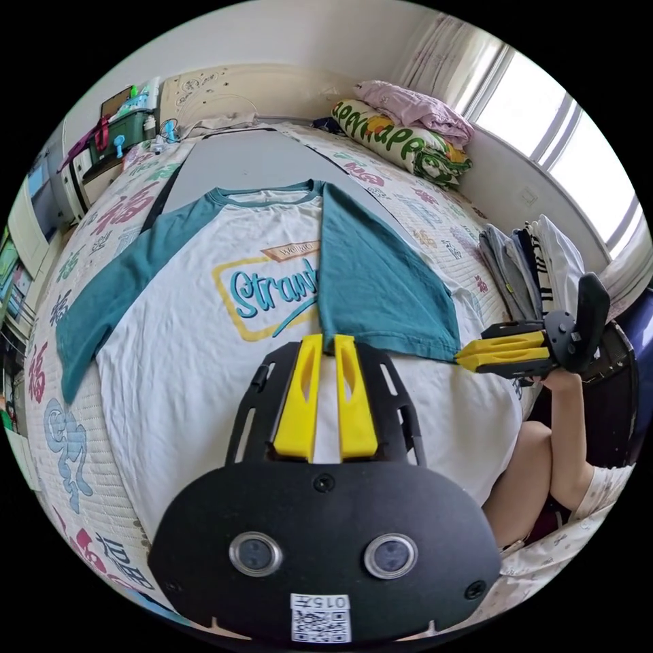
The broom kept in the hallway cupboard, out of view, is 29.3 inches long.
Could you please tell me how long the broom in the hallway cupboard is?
The broom in the hallway cupboard is 29.3 inches long.
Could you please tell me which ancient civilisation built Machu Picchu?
The Inca
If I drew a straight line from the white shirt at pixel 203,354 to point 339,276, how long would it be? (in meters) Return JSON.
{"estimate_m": 0.205}
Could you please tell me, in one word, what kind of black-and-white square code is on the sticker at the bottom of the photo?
QR
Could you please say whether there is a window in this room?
Yes, there is a window.
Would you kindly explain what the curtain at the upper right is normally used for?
A curtain is normally used to cover a window for privacy and to block out light.
